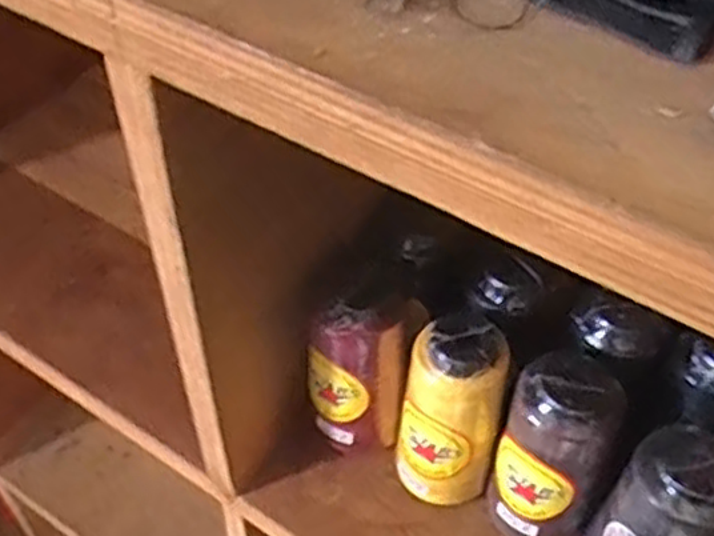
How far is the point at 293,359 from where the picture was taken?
1.399ft

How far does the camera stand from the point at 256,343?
40.6cm

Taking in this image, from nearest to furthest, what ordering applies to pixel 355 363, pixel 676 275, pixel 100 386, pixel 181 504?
pixel 676 275 → pixel 355 363 → pixel 100 386 → pixel 181 504

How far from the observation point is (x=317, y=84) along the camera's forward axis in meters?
0.213

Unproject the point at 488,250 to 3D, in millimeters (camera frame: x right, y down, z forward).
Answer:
(65, -9, 423)

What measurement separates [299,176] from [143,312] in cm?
21.4

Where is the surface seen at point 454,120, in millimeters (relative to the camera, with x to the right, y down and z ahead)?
(23, -34, 198)

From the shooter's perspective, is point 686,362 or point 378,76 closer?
point 378,76

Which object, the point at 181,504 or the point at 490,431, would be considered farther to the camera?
the point at 181,504

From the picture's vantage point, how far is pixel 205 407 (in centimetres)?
39.5

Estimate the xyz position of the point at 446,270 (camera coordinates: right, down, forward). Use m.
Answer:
(0.045, 0.001, 0.427)

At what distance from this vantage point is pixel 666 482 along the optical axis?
330 mm

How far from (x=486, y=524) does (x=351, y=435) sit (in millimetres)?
82

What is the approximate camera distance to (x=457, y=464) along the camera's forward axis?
0.408 m

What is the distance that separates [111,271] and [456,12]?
1.223ft

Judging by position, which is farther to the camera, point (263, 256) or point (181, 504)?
point (181, 504)

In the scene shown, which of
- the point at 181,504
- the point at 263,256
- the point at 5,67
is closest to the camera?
the point at 263,256

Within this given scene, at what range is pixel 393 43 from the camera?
0.724 ft

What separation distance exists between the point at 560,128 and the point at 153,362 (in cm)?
35.8

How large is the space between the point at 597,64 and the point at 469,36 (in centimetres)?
3.3

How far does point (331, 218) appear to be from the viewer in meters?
0.384

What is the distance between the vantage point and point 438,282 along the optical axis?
1.405 feet

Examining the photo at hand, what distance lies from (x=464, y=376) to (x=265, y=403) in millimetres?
114
